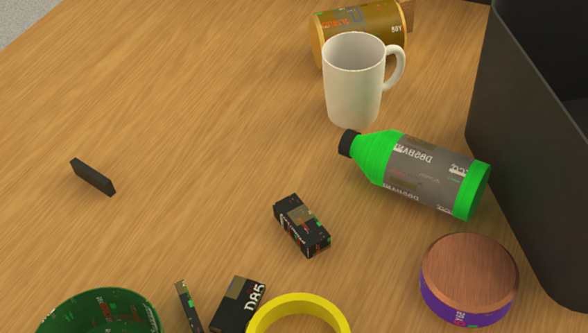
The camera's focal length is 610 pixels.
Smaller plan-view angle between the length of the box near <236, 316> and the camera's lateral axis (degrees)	69
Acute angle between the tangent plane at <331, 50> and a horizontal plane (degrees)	89
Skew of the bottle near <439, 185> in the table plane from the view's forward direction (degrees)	54
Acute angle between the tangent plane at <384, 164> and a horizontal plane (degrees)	55
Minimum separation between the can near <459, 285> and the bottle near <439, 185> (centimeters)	2.0
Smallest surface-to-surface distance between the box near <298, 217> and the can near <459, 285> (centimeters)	9.1
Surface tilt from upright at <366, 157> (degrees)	27
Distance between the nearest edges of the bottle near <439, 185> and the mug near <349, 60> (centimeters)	3.4
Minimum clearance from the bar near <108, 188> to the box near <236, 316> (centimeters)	18.3
